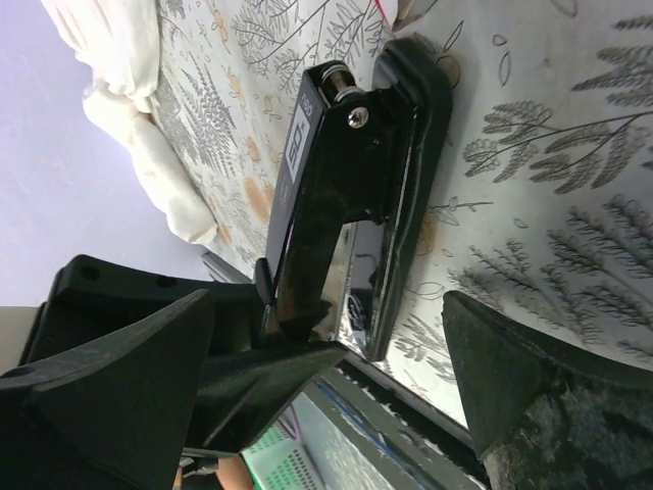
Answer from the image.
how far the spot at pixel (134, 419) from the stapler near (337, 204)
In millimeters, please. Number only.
78
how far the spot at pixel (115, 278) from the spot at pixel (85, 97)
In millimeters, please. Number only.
481
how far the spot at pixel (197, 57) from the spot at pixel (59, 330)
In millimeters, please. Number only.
211
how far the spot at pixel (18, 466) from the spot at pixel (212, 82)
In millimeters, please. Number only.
273
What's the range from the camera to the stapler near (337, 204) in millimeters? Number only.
125
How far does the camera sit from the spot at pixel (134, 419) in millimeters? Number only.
88
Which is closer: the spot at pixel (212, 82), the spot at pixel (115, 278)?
spot at pixel (115, 278)
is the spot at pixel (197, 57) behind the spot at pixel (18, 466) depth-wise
yes
